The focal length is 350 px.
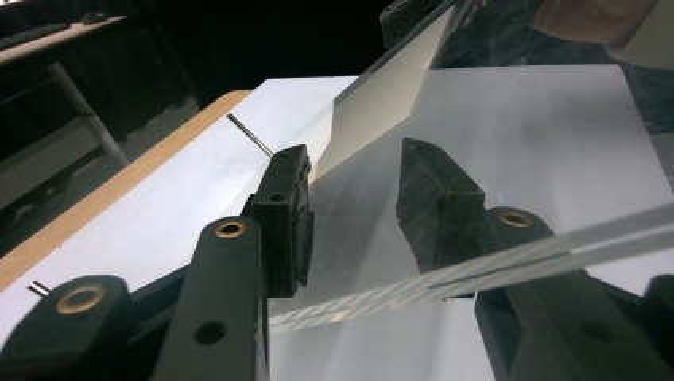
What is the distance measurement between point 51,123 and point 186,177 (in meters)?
1.546

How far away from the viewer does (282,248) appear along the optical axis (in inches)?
3.29

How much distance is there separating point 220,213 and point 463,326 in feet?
0.776

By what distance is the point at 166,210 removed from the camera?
1.169ft

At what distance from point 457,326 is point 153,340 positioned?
7.07 inches

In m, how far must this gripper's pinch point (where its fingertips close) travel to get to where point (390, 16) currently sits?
0.175

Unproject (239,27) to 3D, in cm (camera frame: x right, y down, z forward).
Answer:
(-33.0, -54.9, 115.3)

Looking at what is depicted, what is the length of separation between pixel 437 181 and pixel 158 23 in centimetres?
146.4

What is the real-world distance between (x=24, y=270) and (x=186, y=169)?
0.623 ft

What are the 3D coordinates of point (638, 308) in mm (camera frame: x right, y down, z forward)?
(54, 21, 61)

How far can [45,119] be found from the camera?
4.816 feet

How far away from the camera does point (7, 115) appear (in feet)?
4.517

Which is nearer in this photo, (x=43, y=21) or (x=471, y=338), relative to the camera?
(x=471, y=338)

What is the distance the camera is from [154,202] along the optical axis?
1.225 feet

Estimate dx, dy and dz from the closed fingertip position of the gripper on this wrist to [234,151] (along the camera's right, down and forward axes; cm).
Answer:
(-13.3, -4.4, 32.2)

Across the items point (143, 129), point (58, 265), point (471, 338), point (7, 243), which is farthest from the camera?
point (143, 129)

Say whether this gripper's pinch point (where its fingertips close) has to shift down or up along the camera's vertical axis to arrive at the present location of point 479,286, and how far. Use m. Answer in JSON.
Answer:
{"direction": "down", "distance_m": 0.024}

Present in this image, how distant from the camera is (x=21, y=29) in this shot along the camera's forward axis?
4.307ft

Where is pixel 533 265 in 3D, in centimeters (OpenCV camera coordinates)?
(3.7, 1.4, 6.5)

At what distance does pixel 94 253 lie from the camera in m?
0.323

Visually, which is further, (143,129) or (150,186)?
(143,129)

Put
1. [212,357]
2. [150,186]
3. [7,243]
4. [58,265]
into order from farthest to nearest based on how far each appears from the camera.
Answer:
[7,243], [150,186], [58,265], [212,357]

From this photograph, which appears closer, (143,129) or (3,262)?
(3,262)

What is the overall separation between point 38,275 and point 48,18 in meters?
1.557

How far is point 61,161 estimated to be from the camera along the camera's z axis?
1.509 metres

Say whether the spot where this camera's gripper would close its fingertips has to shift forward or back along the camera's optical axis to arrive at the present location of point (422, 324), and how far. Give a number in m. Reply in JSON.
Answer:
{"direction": "forward", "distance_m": 0.097}

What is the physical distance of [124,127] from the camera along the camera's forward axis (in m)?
2.079
